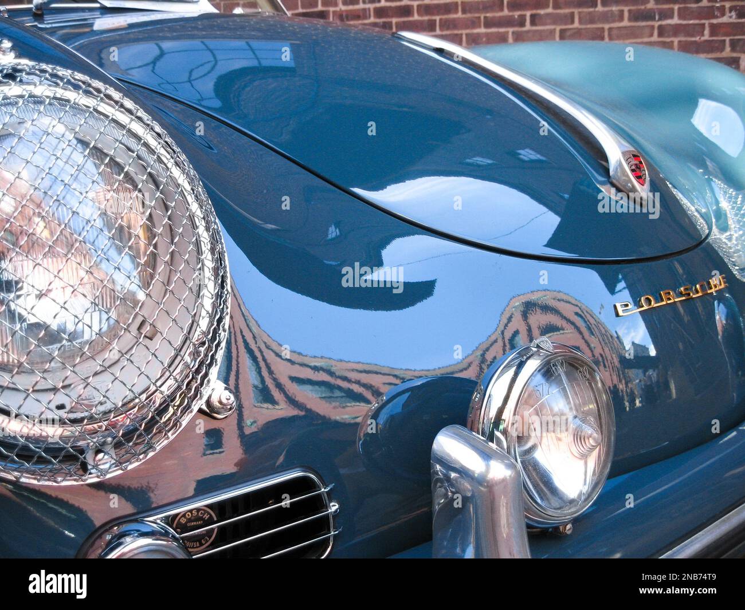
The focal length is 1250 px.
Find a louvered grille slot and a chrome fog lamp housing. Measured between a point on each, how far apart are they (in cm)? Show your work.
Louvered grille slot: pixel (259, 521), depth ≈ 90.6 cm
Chrome fog lamp housing: pixel (548, 427), depth ≈ 94.3 cm
Gap across the image ≈ 22.4 cm
Depth gap = 94.3 − 90.6 = 3.7 cm
Total distance = √(gap across the image² + depth gap²) = √(22.4² + 3.7²) = 22.7 cm
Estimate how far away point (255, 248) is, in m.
0.942
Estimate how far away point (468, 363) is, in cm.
97.9
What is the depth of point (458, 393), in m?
0.972
